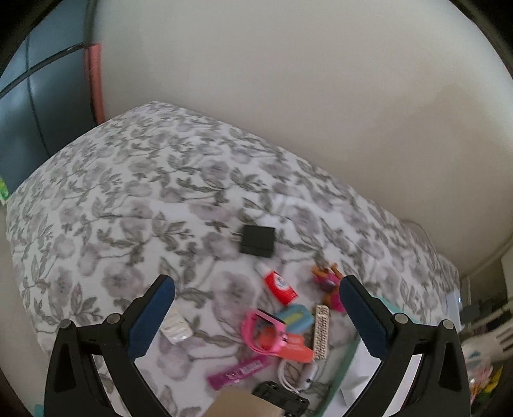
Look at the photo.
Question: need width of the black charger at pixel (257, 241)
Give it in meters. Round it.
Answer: 0.05 meters

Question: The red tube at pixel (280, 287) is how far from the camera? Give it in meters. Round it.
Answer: 0.26 meters

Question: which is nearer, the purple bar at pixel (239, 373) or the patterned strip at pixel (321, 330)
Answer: the purple bar

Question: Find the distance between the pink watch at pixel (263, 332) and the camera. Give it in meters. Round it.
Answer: 0.22 meters

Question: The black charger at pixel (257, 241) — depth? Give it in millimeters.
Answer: 287 millimeters

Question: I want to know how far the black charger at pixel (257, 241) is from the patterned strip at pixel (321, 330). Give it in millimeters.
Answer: 161 millimeters

